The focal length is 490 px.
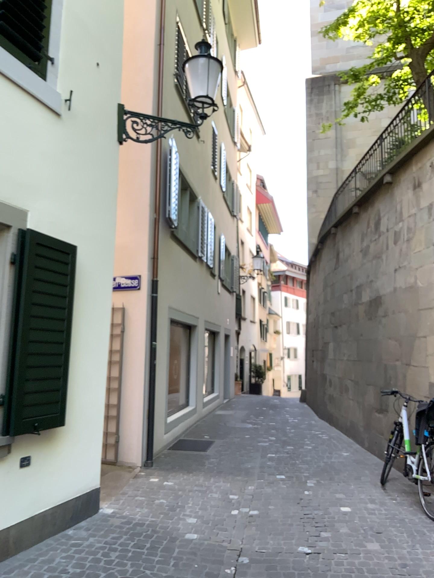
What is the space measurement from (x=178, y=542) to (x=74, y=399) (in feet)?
4.89

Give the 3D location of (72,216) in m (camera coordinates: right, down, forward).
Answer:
(-1.30, -0.63, 4.36)

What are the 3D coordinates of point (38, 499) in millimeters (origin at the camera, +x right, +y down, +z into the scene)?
(-1420, 1677, 3850)

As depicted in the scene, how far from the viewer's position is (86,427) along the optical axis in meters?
4.50

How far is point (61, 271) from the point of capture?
399 centimetres

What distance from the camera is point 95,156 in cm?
480

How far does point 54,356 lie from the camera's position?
3.91 m

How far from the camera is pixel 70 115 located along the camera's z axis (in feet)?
14.3

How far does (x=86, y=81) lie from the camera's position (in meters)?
4.59

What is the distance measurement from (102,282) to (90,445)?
1546 millimetres

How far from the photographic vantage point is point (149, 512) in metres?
4.61

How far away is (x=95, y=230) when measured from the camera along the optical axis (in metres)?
4.73

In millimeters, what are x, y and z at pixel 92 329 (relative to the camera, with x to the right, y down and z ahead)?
(-1183, 400, 4594)

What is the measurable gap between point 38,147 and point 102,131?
117 cm

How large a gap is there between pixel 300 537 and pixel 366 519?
29.3 inches

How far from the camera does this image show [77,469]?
433 centimetres
